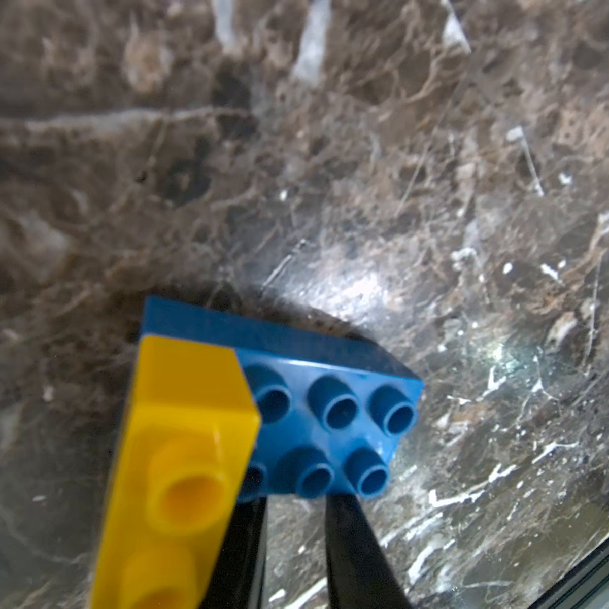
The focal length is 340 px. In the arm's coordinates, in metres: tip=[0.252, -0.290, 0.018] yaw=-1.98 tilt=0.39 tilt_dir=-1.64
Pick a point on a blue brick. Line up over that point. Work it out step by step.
Blue brick: at (335, 394)
Where the gripper would land: (285, 475)
Offset right in the image ≈ 0.004 m
Offset up in the image ≈ 0.040 m
Image right, in the arm's axes = (cos(yaw), sin(yaw)) = (cos(-1.98), sin(-1.98)) = (-0.398, -0.917)
Image up, in the arm's axes = (-sin(yaw), cos(yaw)) = (0.917, -0.398)
Move = offset right * image right + offset up * image up = 0.004 * (-0.398, -0.917) + 0.040 * (0.917, -0.398) = (0.035, -0.020) m
Goal = tip + move = (0.252, -0.290) + (0.035, -0.020) = (0.287, -0.310) m
Distance to move = sqrt(0.035^2 + (-0.020)^2) = 0.040 m
Lined up already (within 0.02 m)? 0.040 >= 0.02, so no
